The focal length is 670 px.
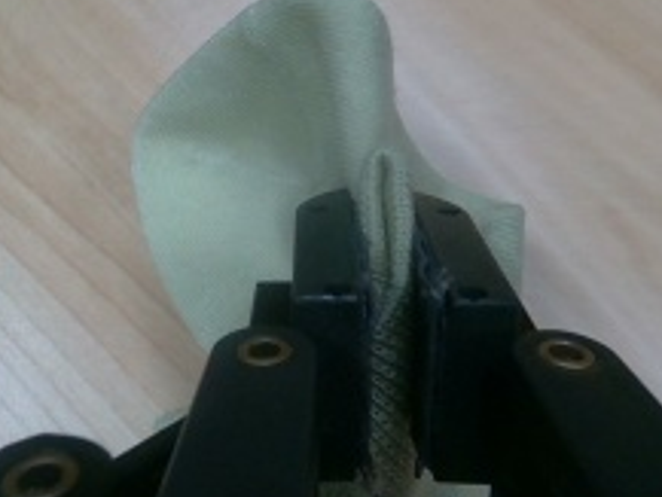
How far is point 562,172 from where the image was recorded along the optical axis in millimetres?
176

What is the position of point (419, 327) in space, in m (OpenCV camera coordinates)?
(0.011, 0.010, 0.086)

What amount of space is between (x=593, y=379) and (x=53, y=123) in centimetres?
14.8

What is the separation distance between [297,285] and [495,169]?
0.11 meters

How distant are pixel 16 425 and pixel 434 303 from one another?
11.5 cm

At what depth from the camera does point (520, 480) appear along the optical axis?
7.4 centimetres

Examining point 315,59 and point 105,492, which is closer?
point 105,492

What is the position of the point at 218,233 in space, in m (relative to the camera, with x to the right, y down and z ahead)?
(-0.025, -0.003, 0.146)

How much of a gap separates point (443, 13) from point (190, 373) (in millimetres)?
120

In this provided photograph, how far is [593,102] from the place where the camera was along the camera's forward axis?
0.18m

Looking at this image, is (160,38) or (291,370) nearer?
(291,370)

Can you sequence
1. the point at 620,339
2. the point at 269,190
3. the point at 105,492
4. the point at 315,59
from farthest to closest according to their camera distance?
the point at 620,339 > the point at 269,190 > the point at 315,59 > the point at 105,492

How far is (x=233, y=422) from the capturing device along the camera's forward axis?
6.2 cm

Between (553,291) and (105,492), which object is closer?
(105,492)

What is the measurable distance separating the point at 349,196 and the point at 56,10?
4.89 inches

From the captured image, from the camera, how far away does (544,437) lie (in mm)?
65

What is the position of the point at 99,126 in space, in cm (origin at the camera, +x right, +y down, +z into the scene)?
(-6.1, -3.2, 17.0)

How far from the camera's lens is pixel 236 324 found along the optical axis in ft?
0.47

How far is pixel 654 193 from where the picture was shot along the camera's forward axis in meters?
0.18

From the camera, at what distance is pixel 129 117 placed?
0.17 m

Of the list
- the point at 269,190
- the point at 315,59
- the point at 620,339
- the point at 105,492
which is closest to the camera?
the point at 105,492

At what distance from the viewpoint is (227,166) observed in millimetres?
144

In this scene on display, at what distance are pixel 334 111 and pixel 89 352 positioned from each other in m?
0.09
